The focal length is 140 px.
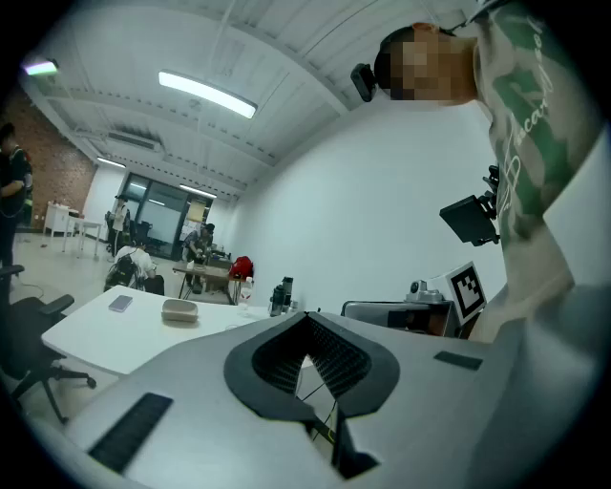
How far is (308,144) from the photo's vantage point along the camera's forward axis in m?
1.69

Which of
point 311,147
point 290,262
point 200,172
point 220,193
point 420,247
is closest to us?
point 420,247

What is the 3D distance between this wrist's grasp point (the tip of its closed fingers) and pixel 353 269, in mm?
770

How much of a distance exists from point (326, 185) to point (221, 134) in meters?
2.15

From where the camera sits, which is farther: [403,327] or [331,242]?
[331,242]

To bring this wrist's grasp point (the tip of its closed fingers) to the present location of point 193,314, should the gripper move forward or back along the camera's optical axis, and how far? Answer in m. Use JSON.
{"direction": "forward", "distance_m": 0.446}

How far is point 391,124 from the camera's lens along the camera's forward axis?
0.80 m

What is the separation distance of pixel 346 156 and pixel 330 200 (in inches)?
16.75

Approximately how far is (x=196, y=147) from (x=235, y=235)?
7.217 ft

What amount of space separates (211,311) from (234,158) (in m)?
3.10

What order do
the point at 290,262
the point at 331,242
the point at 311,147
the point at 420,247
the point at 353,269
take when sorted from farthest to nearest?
the point at 311,147
the point at 290,262
the point at 331,242
the point at 353,269
the point at 420,247

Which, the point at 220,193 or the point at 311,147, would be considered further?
the point at 220,193

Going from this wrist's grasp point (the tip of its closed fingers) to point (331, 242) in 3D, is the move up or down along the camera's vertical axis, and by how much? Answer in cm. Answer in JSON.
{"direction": "up", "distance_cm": 6.3}

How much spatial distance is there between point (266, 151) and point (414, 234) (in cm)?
267.9

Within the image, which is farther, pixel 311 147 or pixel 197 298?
pixel 197 298

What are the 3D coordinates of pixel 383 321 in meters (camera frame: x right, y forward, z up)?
(0.088, 0.142, -0.089)

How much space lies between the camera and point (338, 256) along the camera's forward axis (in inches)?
36.69

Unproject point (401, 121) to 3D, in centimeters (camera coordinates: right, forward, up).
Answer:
(68.6, 73.8, 87.6)

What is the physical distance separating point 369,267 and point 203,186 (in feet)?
17.63

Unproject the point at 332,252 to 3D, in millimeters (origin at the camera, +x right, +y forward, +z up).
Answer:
(183, 973, -63)

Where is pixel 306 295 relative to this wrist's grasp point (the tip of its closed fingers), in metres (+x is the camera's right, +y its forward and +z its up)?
(0.000, 0.943, -0.341)

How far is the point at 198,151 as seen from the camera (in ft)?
7.89

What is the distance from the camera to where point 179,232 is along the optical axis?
3.78 metres

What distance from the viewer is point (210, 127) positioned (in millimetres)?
1723

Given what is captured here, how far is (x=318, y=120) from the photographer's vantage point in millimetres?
1525

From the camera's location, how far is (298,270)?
1202mm

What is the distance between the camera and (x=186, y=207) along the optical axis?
3.86 metres
